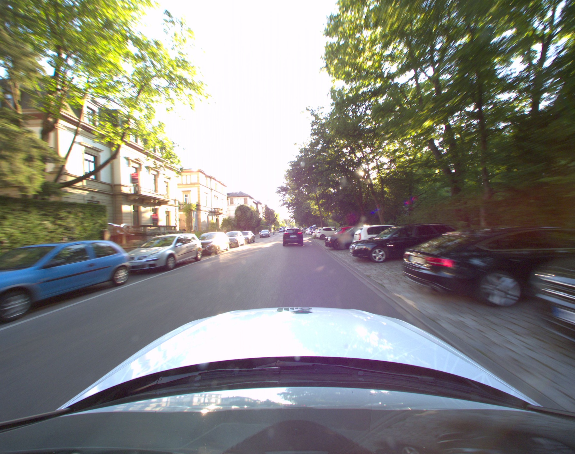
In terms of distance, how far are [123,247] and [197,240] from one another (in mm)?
4614

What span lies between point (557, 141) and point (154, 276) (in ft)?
40.4

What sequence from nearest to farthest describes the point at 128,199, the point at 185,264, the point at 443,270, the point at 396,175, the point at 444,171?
the point at 443,270
the point at 185,264
the point at 444,171
the point at 396,175
the point at 128,199

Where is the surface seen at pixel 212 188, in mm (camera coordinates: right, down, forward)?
(-16317, -7558, 44429)

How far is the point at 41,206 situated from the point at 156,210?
1657 centimetres

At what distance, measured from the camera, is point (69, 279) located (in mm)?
5049

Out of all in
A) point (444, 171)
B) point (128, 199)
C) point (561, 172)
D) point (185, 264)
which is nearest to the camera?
point (561, 172)

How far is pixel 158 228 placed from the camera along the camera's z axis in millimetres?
22973

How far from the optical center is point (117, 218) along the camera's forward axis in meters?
20.3

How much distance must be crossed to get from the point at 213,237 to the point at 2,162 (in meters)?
9.00

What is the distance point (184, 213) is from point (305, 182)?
89.6ft

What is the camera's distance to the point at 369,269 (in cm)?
711

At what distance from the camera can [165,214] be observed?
28.7m

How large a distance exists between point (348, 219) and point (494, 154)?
21556 mm

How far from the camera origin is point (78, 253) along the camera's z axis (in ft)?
18.5

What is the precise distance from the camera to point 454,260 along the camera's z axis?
12.8 ft

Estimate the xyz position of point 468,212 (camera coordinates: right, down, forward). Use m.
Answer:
(10.60, -0.80, 12.85)

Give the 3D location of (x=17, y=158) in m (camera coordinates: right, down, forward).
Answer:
(-9.34, -2.26, 7.34)

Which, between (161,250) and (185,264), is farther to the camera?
(185,264)

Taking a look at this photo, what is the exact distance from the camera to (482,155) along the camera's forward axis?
7732 mm

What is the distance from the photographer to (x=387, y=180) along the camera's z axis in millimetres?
17472

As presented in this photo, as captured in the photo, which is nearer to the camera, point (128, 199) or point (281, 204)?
point (128, 199)

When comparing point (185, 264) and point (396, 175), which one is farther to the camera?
point (396, 175)
